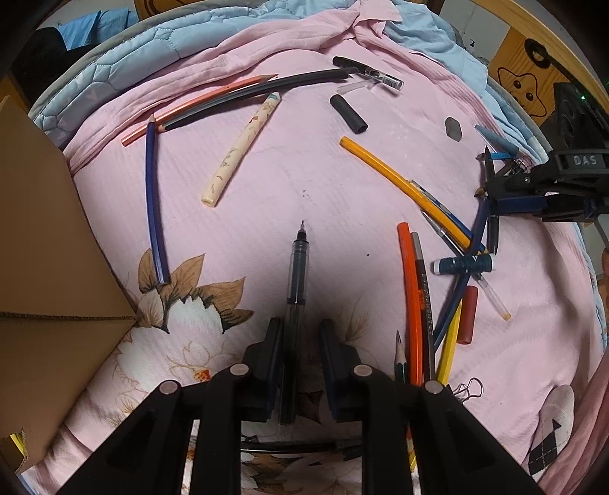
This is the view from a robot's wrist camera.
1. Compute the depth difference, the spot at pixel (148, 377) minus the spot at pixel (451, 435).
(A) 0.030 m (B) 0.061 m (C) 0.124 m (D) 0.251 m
B
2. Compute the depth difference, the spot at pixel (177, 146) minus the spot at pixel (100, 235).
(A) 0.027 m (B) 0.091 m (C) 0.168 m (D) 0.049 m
A
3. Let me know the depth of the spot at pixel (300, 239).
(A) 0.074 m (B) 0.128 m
B
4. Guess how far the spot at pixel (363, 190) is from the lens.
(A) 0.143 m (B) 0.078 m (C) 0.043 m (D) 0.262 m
A
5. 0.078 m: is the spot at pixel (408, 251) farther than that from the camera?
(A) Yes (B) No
A
